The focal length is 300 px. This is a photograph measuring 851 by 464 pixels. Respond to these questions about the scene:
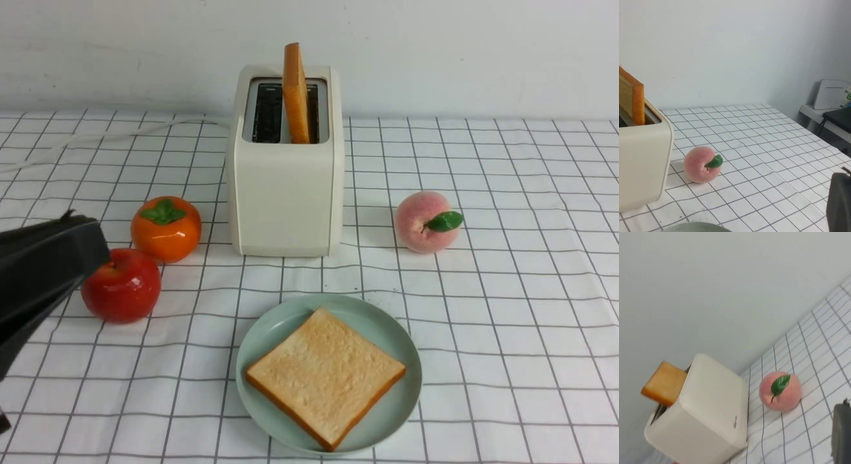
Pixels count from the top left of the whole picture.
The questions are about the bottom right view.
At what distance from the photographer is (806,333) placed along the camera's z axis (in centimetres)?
67.8

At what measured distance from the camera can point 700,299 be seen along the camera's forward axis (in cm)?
77.0

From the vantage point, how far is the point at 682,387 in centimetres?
59.2

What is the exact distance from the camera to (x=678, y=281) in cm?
74.8

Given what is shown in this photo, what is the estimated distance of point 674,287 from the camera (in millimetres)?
755

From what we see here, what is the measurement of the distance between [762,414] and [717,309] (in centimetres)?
32.0

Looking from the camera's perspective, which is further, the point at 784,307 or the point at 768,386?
the point at 784,307

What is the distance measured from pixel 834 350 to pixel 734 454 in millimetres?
263

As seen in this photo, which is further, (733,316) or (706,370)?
(733,316)

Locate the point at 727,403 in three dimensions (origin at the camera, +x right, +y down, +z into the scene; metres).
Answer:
(-0.014, 0.110, 0.584)

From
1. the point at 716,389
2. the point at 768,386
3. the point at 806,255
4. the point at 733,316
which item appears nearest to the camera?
the point at 768,386

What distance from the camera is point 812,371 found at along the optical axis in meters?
0.543

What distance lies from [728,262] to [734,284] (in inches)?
2.25

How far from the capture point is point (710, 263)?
2.385 feet

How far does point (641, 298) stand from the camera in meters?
0.767

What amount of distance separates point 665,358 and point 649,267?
0.818 feet

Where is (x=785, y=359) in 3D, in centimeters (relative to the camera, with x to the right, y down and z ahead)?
(11.6, 2.7, 67.3)
